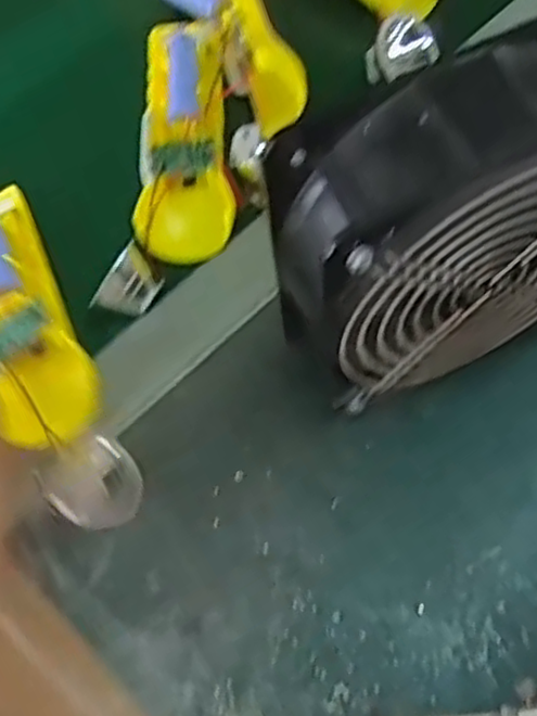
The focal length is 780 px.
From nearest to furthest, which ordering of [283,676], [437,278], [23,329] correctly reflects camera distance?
[437,278], [283,676], [23,329]

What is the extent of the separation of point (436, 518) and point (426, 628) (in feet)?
0.170

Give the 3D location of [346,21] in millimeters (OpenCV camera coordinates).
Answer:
(47, -194, 484)

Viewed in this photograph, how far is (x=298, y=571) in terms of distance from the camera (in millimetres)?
350

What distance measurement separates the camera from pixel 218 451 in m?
0.379

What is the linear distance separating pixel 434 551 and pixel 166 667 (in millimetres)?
133

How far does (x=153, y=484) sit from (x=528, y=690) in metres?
0.193

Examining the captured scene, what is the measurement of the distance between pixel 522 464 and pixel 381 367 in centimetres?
8.9

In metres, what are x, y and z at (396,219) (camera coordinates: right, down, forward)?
(0.041, -0.043, 0.255)

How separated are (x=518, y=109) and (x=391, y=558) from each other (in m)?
0.196

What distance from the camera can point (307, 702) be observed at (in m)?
0.325

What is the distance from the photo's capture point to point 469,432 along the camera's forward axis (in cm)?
37.2

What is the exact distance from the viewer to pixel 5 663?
1.092ft

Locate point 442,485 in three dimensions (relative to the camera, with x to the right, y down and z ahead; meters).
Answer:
(0.083, 0.062, 0.363)

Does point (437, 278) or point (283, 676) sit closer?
point (437, 278)

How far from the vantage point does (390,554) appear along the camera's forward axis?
35.2 cm

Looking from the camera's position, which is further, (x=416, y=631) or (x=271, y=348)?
(x=271, y=348)

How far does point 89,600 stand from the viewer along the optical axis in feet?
1.145

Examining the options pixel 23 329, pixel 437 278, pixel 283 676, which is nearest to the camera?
pixel 437 278

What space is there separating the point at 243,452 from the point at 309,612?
84 millimetres

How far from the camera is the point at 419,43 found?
44.3cm

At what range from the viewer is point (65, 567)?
35.7 cm
